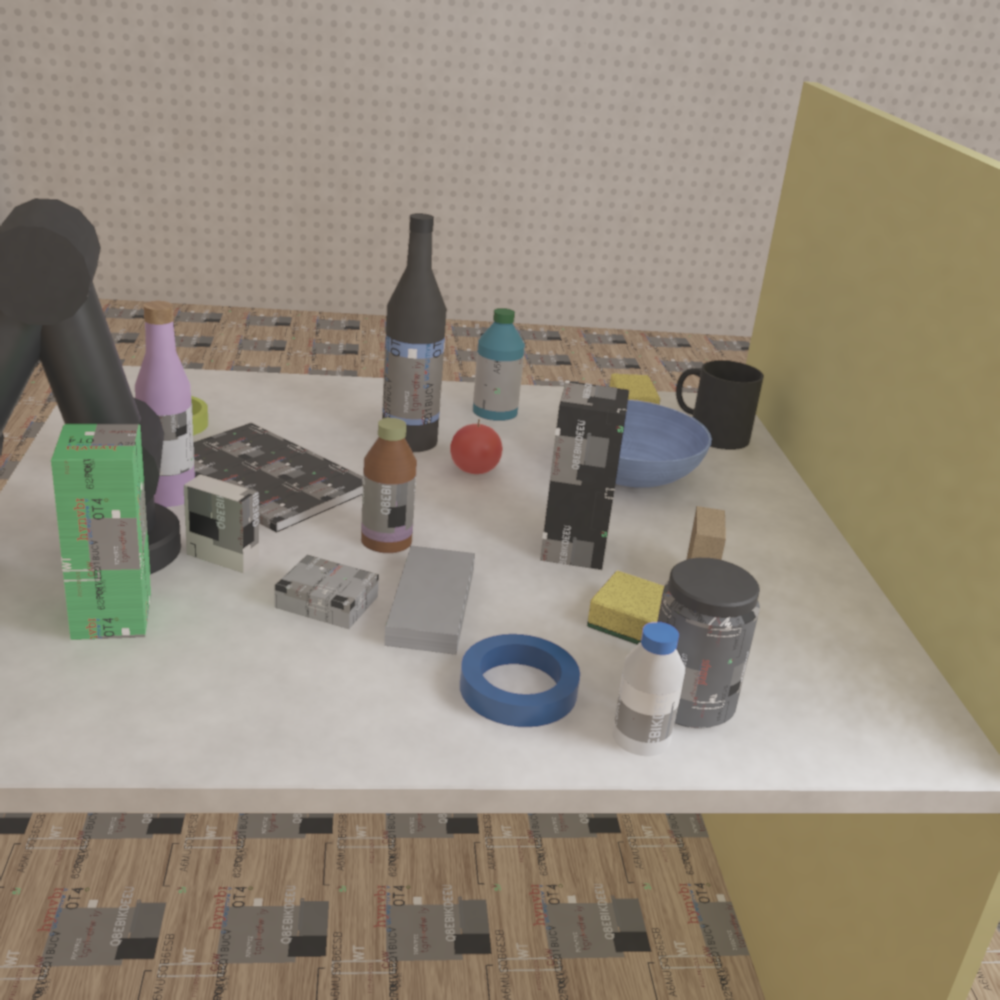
The bottle located at (167, 401) is at a depth of 48.4 inches.
Between the box located at (583, 474) and point (456, 733), the more distant from the lens is the box located at (583, 474).
The 3D distance between point (456, 733) and the box located at (583, 474) comes to 13.4 inches.
